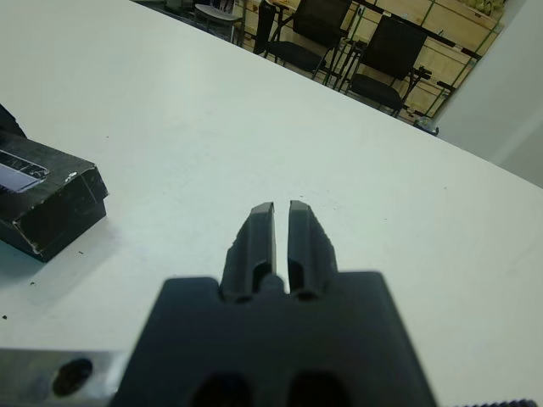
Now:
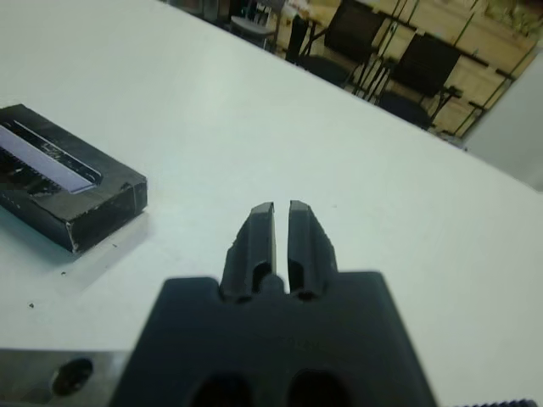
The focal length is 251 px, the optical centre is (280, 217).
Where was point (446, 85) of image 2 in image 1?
[415, 66]
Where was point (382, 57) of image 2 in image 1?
[351, 40]
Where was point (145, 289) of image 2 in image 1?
[115, 292]
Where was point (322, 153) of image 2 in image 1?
[290, 144]
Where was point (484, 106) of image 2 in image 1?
[453, 85]
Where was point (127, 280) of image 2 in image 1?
[96, 285]
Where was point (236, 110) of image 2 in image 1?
[200, 106]
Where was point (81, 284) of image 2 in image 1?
[51, 293]
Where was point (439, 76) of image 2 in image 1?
[408, 58]
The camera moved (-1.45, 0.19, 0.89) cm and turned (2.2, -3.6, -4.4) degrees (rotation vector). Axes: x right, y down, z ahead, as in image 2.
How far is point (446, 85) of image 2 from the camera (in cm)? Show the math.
Match in image 1: (415, 66)
Lens distortion: small
Corrected for the turn = (415, 66) rotated by (-2.2, 3.6, 4.4) degrees = (444, 85)
Disparity in x = 444 - 446 = -2 px, too small to triangulate
Depth ≈ 226.2 cm
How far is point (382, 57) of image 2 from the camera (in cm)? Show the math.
Match in image 1: (351, 40)
Lens distortion: small
Corrected for the turn = (351, 40) rotated by (-2.2, 3.6, 4.4) degrees = (379, 57)
Disparity in x = 379 - 382 = -3 px, too small to triangulate
Depth ≈ 231.3 cm
